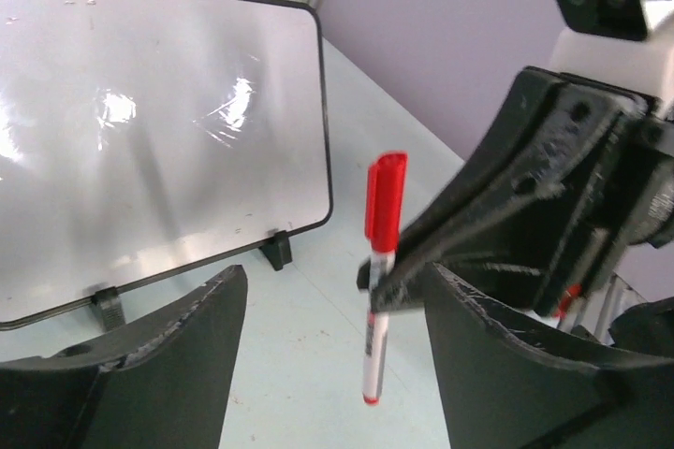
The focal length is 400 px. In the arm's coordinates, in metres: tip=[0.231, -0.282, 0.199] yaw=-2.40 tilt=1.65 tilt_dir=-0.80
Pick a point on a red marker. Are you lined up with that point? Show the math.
Red marker: at (388, 168)
Going straight down, the gripper lands at: (220, 435)
Error right in the picture ≈ 0.007 m
Error up in the picture ≈ 0.029 m
Picture right, in the arm's axes = (cos(yaw), sin(yaw)) = (cos(-2.40), sin(-2.40)) = (-0.737, -0.675)
Picture up, in the arm's axes = (-sin(yaw), cos(yaw)) = (0.675, -0.737)
Move = error right × picture right + error up × picture up = 0.007 × (-0.737, -0.675) + 0.029 × (0.675, -0.737) = (0.014, -0.026) m
Goal = tip + move = (0.231, -0.282) + (0.014, -0.026) = (0.245, -0.308) m
Length of the move = √(0.014² + (-0.026)²) = 0.030 m
Lined up (within 0.02 m)? 0.030 ≥ 0.02, so no
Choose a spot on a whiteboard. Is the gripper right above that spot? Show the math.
Whiteboard: at (135, 156)
Going straight down, the gripper lands at: (220, 435)
Error right in the picture ≈ -0.110 m
Error up in the picture ≈ 0.142 m
Picture right, in the arm's axes = (cos(yaw), sin(yaw)) = (cos(-2.40), sin(-2.40)) = (-0.737, -0.675)
Picture up, in the arm's axes = (-sin(yaw), cos(yaw)) = (0.675, -0.737)
Move = error right × picture right + error up × picture up = -0.110 × (-0.737, -0.675) + 0.142 × (0.675, -0.737) = (0.177, -0.030) m
Goal = tip + move = (0.231, -0.282) + (0.177, -0.030) = (0.408, -0.312) m
Length of the move = √(0.177² + (-0.030)²) = 0.180 m
Lined up (within 0.02 m)? 0.180 ≥ 0.02, so no
